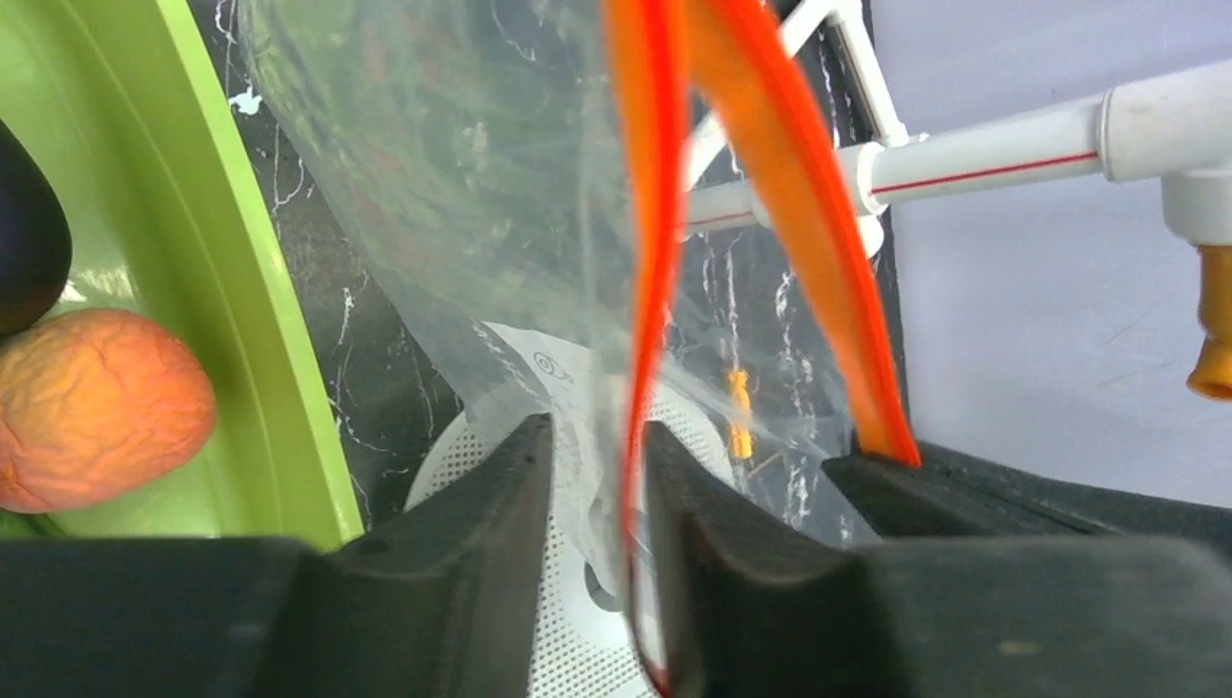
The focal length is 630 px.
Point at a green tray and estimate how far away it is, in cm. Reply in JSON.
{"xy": [114, 102], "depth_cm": 22.2}
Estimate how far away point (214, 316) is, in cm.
23.4
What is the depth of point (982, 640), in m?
0.030
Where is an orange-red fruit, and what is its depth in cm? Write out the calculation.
Pixel: (109, 415)
Endpoints: (108, 310), (108, 499)
Apparent span = 499 - 310 = 189 px
Actual span ≈ 6.0 cm
Depth = focal length × actual span / apparent span = 630 × 6.0 / 189 = 20.0 cm
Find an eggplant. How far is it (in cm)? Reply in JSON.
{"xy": [37, 240], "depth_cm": 18.1}
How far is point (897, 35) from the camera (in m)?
0.713
